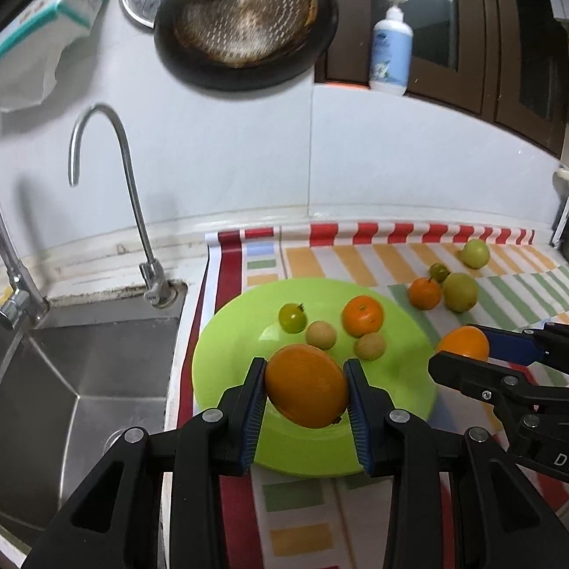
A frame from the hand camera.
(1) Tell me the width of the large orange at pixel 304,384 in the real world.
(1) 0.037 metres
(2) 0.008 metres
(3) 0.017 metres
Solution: (1) 0.037 metres
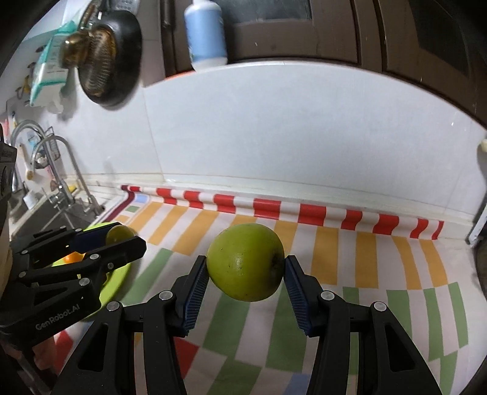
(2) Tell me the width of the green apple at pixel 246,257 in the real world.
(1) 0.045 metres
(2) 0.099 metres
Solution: (1) 0.045 metres
